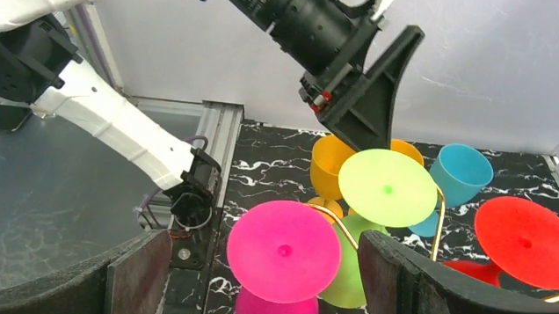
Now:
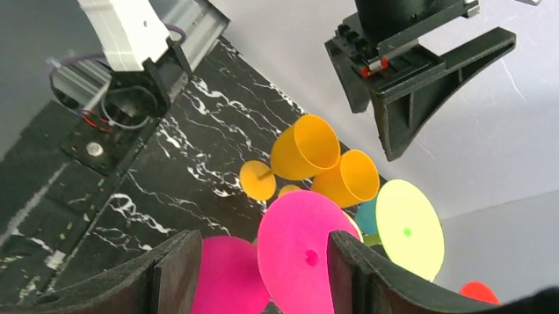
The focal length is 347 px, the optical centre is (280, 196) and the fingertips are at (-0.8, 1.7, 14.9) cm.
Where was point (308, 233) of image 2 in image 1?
[276, 234]
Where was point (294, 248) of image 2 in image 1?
[263, 250]
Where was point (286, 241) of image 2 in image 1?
[255, 250]
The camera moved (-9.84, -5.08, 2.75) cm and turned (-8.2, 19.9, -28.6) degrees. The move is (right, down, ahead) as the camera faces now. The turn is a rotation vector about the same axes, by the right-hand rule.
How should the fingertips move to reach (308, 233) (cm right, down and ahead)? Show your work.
In image 1: (276, 234)
Lens distortion: small
Corrected for the turn = (276, 234) rotated by (8.2, -19.9, 28.6) degrees = (148, 148)
Shift in x = 148 - 308 = -160 px
Pixels from centre = 148 - 280 = -132 px
Depth = (focal length * move right - pixels from centre * move ahead) / shift = (347 * (-9.84) - (-132) * 2.75) / (-160) = (-3414.48 - (-363)) / (-160) = -3051.48 / (-160) = 19.1 cm
Right of the camera = (x - centre x) * depth / focal length = (308 - 280) * 19.1 / 347 = 1.5 cm
Down from the camera = (y - centre y) * depth / focal length = (233 - 196) * 19.1 / 347 = 2.0 cm
From the fingertips = (right, down, depth) - fingertips = (1.5, 2.0, 19.1) - (-0.8, 1.7, 14.9) = (2.3, 0.3, 4.2) cm
Would the fingertips close on that exact spot? no
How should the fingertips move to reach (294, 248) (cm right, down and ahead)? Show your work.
In image 1: (263, 250)
Lens distortion: small
Corrected for the turn = (263, 250) rotated by (8.2, -19.9, 28.6) degrees = (127, 157)
Shift in x = 127 - 294 = -167 px
Pixels from centre = 127 - 280 = -153 px
Depth = (focal length * move right - pixels from centre * move ahead) / shift = (347 * (-9.84) - (-153) * 2.75) / (-167) = (-3414.48 - (-420.75)) / (-167) = -2993.73 / (-167) = 17.9 cm
Right of the camera = (x - centre x) * depth / focal length = (294 - 280) * 17.9 / 347 = 0.7 cm
Down from the camera = (y - centre y) * depth / focal length = (248 - 196) * 17.9 / 347 = 2.7 cm
From the fingertips = (right, down, depth) - fingertips = (0.7, 2.7, 17.9) - (-0.8, 1.7, 14.9) = (1.5, 1.0, 3.0) cm
Would the fingertips close on that exact spot? no
